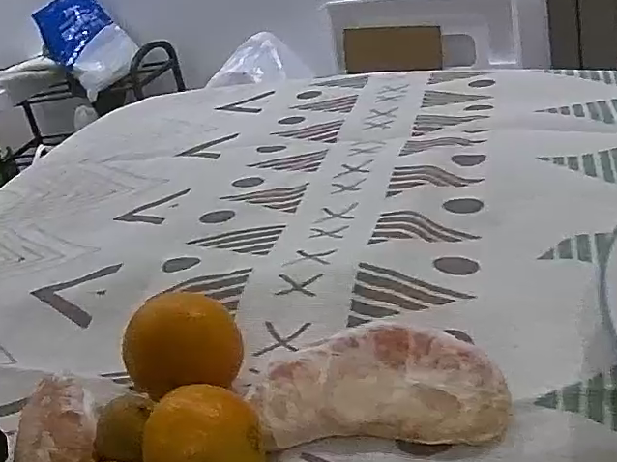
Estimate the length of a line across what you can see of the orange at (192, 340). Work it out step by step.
True size ~ 4.2 cm
Opposite edges: (122, 351), (239, 333)
Size in pixels = sqrt((239 - 122)**2 + (351 - 333)**2) = 118 px
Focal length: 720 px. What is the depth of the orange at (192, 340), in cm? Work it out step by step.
Distance = focal length * true size / size in pixels = 720 * 4.2 / 118 = 25.6 cm
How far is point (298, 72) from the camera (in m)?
1.66
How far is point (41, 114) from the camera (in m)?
2.03
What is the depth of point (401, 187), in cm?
34.2
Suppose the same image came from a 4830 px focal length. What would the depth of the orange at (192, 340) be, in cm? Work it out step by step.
Distance = focal length * true size / size in pixels = 4830 * 4.2 / 118 = 171.9 cm
